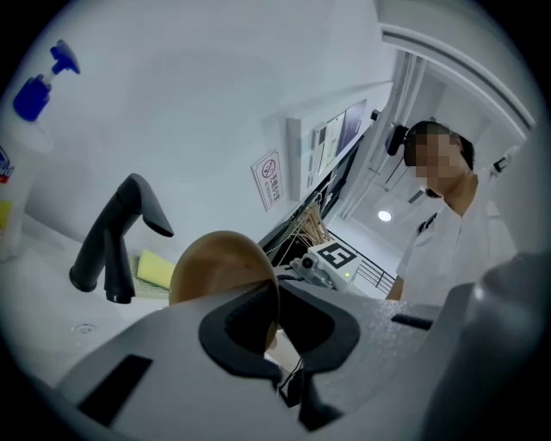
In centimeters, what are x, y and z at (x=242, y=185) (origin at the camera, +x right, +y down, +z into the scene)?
(-9.7, -9.7, 37.8)

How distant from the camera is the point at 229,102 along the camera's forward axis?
201mm

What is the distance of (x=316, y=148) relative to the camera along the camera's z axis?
0.47 m

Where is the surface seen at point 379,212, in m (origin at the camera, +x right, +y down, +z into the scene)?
(4.351, -0.233, 4.543)

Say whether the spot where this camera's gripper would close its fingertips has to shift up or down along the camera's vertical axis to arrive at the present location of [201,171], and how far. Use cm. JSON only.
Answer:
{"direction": "up", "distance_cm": 15.5}

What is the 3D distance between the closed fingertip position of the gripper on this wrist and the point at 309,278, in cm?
10.5

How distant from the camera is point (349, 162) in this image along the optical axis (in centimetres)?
388.6

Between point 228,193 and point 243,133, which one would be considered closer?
point 243,133

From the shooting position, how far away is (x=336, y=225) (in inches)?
217.92

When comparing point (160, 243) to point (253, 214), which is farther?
point (253, 214)

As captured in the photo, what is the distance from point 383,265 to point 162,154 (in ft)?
20.57

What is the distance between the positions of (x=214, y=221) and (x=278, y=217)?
38.5 centimetres

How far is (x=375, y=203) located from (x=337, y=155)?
5281 millimetres

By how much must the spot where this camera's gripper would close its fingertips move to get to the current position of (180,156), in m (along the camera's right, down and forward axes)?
(-0.184, -0.169, 0.089)

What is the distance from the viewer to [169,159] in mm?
185

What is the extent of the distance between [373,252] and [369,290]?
1556 mm

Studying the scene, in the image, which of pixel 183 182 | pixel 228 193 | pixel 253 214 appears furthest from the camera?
pixel 253 214

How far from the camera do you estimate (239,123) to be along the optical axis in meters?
0.25

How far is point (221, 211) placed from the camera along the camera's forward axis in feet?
1.22

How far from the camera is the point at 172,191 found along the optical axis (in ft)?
0.73

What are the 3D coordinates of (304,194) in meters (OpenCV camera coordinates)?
(0.161, -0.129, 0.686)

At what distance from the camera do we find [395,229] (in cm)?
419.1

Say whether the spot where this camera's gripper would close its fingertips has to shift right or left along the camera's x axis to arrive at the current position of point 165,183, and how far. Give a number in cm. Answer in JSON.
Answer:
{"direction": "left", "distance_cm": 21.8}

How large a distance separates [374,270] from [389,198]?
111.52 inches

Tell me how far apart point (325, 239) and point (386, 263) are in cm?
546.0

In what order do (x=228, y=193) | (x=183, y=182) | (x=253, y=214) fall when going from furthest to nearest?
1. (x=253, y=214)
2. (x=228, y=193)
3. (x=183, y=182)

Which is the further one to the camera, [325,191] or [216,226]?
[325,191]
